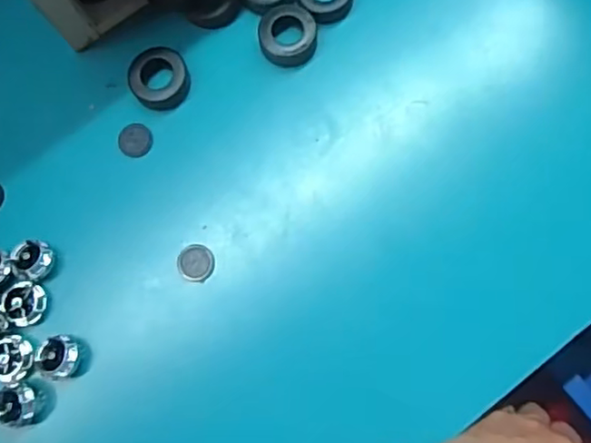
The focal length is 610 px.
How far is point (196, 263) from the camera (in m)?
0.372
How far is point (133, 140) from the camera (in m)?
0.386
